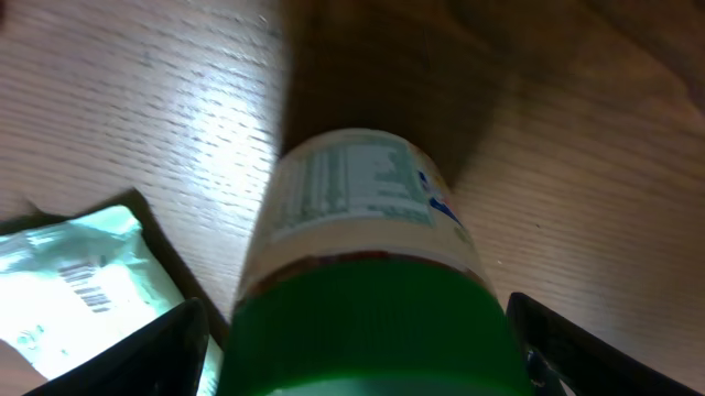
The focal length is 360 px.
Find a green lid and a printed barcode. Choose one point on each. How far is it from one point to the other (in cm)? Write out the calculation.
Green lid: pixel (372, 326), depth ≈ 5.8 cm
Printed barcode: pixel (77, 274), depth ≈ 13.3 cm
Gap across the image ≈ 10.6 cm
Depth gap = 13.3 − 5.8 = 7.5 cm
Distance = √(gap across the image² + depth gap²) = √(10.6² + 7.5²) = 13.0 cm
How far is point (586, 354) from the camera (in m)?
0.070
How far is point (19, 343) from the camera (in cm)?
15.2
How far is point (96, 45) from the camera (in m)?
0.103
